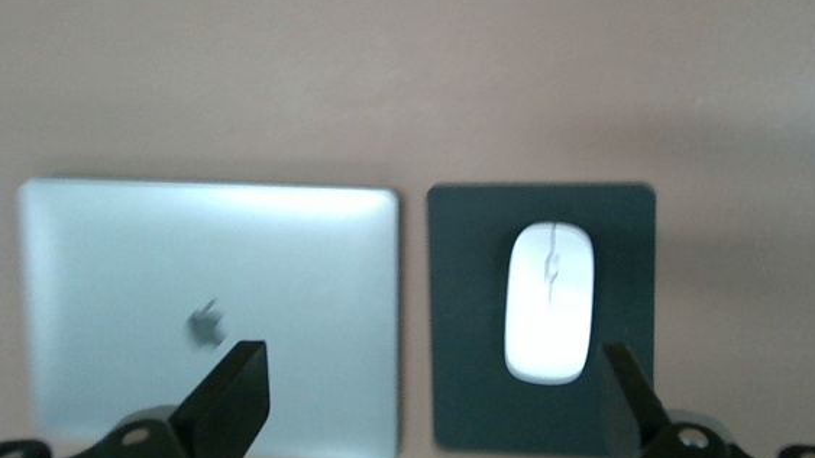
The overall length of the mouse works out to 0.124 m.
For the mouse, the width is 0.060 m.
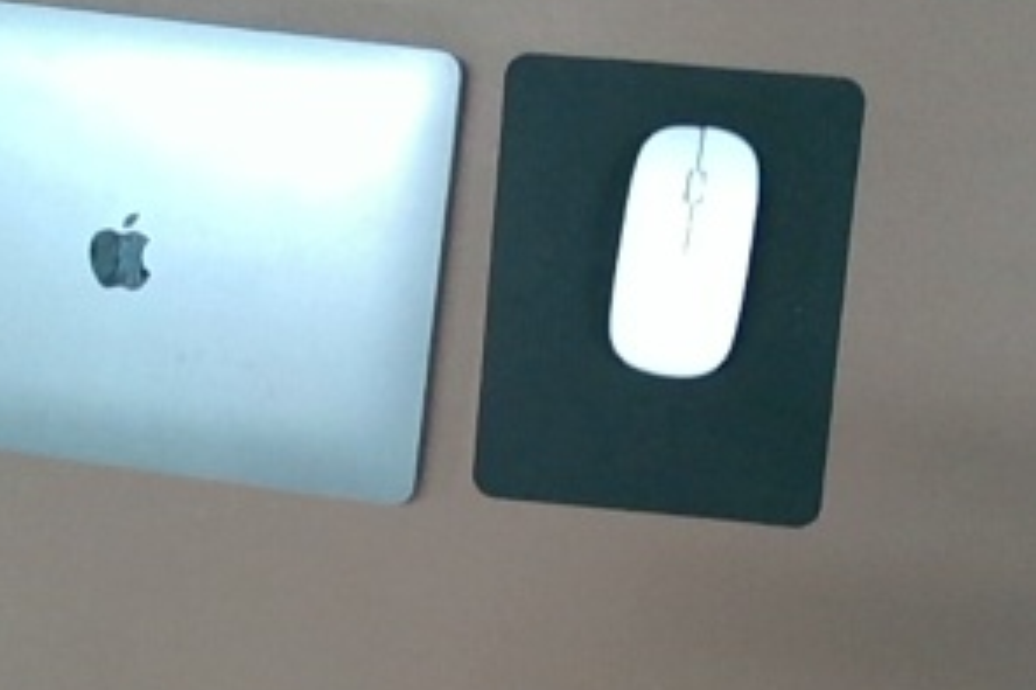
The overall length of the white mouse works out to 0.114 m.
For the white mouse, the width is 0.059 m.
